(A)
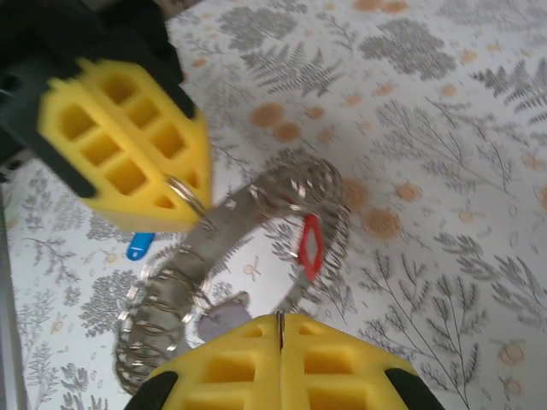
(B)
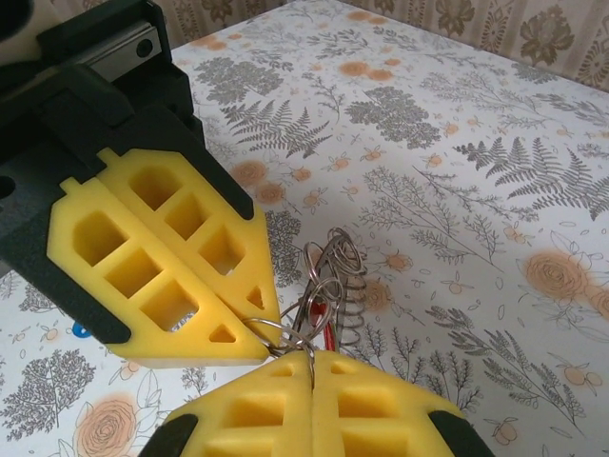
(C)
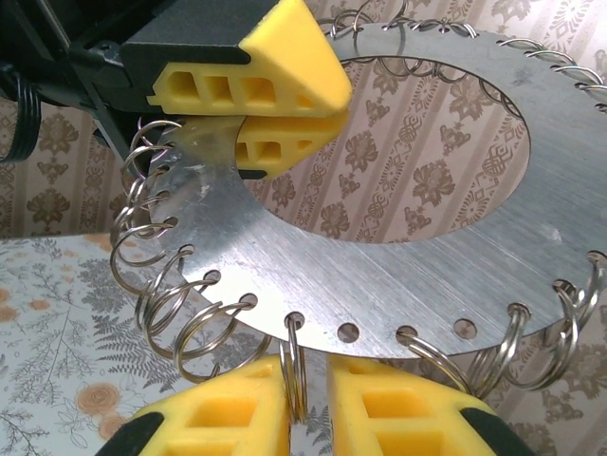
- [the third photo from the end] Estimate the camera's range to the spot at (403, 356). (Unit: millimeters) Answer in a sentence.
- The range from the camera to the spot at (403, 356) is 218 millimetres.
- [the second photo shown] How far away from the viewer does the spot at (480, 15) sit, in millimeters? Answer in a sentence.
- The range from the camera to the spot at (480, 15) is 530 millimetres.
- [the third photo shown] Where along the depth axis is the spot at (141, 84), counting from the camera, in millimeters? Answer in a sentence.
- The spot at (141, 84) appears at a camera distance of 118 millimetres.
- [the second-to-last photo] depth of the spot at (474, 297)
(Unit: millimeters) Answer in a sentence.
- The camera's distance to the spot at (474, 297) comes out to 278 millimetres.
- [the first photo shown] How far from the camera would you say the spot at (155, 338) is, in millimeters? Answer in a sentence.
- The range from the camera to the spot at (155, 338) is 120 millimetres.
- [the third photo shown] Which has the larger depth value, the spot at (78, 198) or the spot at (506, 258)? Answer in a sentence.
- Comparing how far the spot at (78, 198) and the spot at (506, 258) are from the camera, the farther is the spot at (78, 198).
